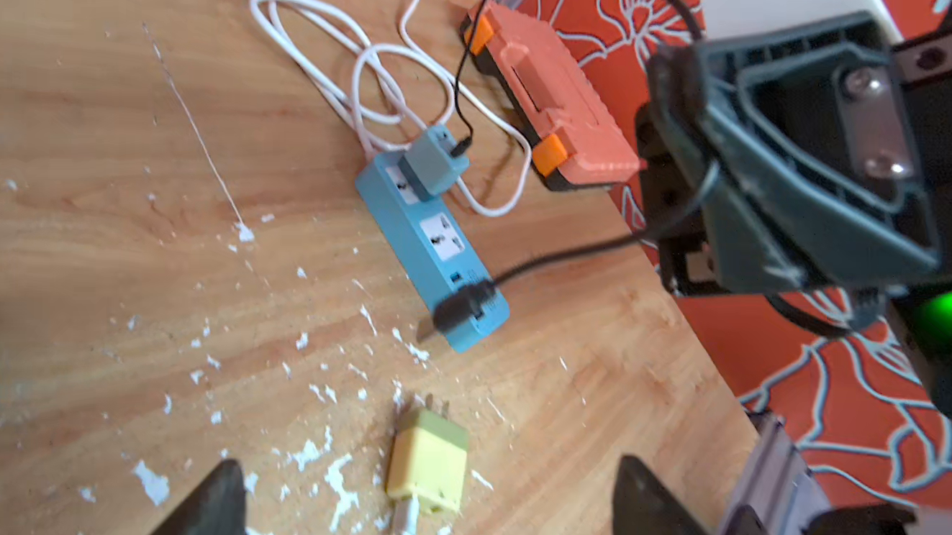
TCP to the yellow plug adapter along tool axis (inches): 5.0
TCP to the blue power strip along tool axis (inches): 10.5
